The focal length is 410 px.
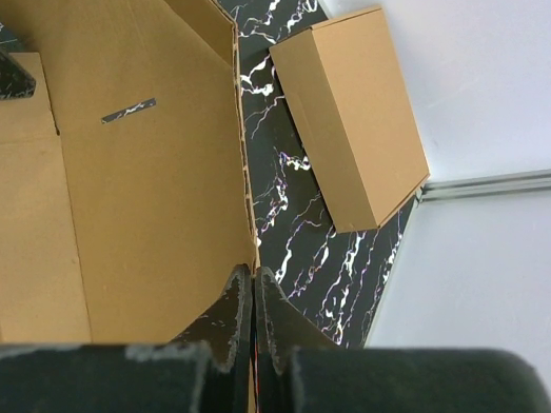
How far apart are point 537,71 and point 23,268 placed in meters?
0.649

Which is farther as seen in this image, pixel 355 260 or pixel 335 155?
pixel 355 260

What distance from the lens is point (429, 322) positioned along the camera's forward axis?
2.074ft

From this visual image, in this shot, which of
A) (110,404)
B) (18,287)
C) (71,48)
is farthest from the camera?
(18,287)

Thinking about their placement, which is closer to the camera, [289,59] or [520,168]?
[289,59]

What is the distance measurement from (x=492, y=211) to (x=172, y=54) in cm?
66.3

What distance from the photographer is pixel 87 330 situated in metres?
0.303

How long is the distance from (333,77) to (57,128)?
316 millimetres

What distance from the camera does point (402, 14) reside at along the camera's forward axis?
1.940ft

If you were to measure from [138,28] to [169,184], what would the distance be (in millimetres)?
85

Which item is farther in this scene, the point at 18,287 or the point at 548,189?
the point at 548,189

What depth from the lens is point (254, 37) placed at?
0.493 meters

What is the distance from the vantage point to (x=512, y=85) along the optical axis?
60.5 centimetres

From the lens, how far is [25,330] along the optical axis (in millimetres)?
282

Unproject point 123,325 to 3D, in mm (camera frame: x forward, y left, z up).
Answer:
(273, 103, -81)

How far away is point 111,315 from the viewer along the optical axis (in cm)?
28.2

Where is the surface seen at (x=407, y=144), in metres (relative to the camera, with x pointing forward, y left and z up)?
(0.608, -0.190, 0.089)

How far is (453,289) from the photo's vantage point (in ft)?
2.133

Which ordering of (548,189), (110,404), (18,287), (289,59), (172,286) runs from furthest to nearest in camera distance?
(548,189)
(289,59)
(18,287)
(172,286)
(110,404)

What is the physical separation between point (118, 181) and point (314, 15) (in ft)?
1.424

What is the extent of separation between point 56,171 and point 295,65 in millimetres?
307

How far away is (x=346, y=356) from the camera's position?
3.4cm

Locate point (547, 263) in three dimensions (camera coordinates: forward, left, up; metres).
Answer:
(0.597, -0.387, -0.082)
